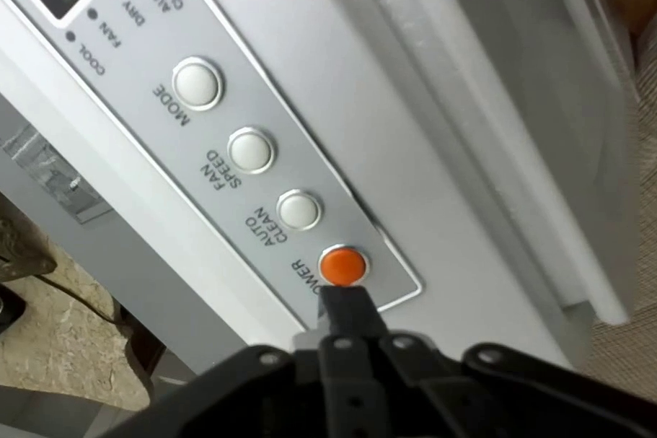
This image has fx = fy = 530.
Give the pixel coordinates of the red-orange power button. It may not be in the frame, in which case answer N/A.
column 343, row 267
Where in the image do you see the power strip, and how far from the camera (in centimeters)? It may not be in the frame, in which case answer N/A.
N/A
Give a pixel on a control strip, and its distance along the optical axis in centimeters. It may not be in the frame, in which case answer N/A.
column 294, row 156, 16.2 cm
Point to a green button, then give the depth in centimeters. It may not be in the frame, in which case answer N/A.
N/A
